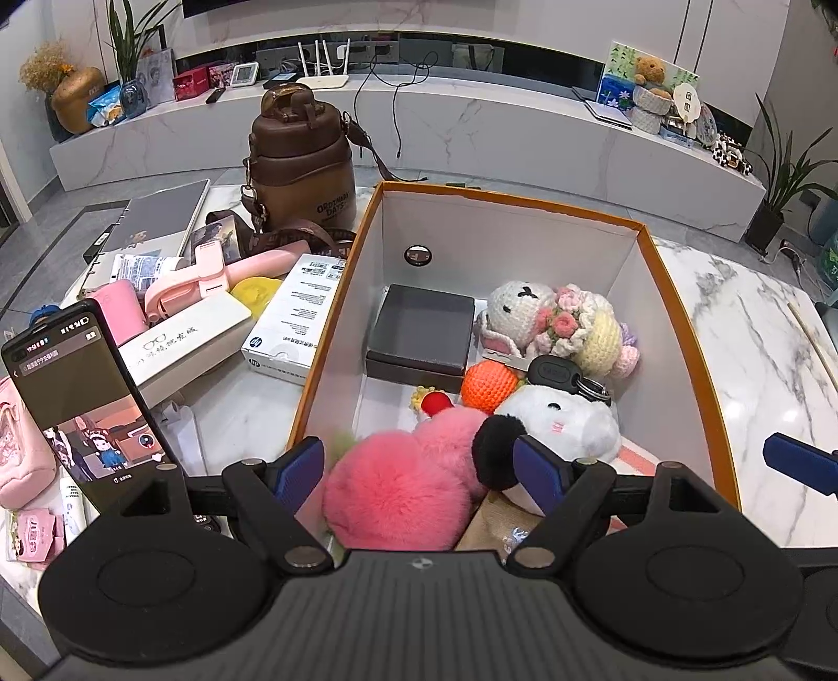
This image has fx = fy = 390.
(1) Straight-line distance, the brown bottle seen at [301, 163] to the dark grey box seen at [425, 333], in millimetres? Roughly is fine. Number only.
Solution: 193
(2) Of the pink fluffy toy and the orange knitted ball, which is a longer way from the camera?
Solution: orange knitted ball
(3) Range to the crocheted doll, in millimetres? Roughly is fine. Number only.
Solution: 252
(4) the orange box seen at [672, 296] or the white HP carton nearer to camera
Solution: orange box
